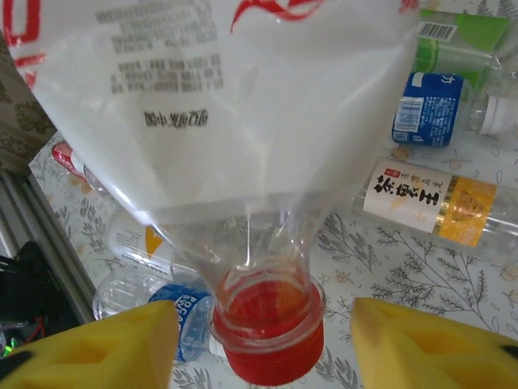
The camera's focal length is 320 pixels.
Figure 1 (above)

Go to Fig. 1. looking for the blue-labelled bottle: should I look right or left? right
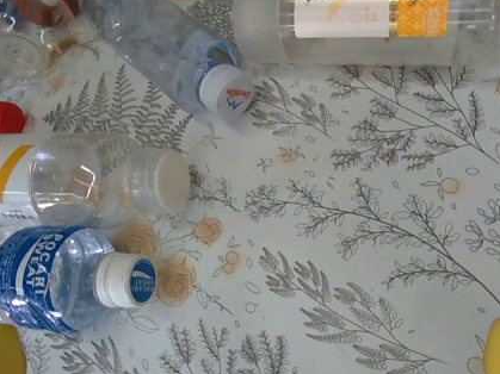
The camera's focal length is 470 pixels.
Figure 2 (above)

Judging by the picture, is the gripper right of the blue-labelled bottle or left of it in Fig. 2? right
